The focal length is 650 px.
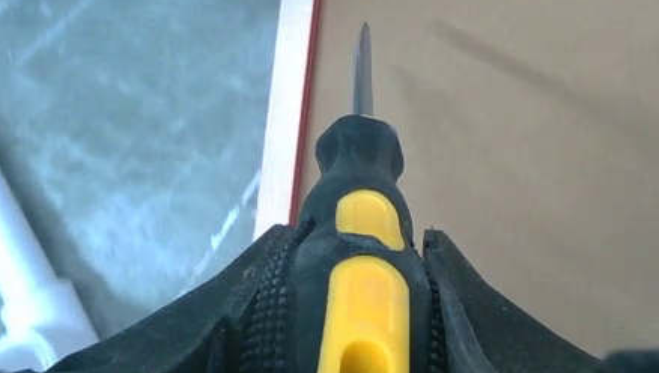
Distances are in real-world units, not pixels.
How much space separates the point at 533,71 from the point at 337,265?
0.725 ft

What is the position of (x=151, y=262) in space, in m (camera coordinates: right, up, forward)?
(-0.089, -0.038, 0.339)

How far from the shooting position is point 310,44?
0.30 metres

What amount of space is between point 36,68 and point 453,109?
0.22m

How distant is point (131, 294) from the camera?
0.34 metres

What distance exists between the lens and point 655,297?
28.1 cm

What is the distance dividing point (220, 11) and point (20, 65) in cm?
11.2

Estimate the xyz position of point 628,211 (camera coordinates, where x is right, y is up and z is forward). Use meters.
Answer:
(0.134, -0.011, 0.282)

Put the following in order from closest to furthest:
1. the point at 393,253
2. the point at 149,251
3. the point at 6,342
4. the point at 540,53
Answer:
the point at 393,253 → the point at 540,53 → the point at 6,342 → the point at 149,251

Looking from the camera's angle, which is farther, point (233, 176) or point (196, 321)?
point (233, 176)

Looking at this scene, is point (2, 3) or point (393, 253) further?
point (2, 3)

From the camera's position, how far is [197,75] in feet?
1.09

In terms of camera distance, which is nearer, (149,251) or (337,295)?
(337,295)

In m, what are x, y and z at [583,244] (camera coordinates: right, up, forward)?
(0.114, -0.026, 0.286)

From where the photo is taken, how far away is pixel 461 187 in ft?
0.97

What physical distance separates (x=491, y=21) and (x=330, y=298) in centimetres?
22.9

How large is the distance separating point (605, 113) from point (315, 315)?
234 mm

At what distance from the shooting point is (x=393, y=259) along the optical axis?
10.2 centimetres

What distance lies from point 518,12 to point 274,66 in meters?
0.12

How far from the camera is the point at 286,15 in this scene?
307 mm

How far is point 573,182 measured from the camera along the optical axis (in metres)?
0.29

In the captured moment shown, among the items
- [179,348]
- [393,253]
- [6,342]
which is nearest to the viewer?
[179,348]

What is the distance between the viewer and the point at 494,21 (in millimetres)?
292
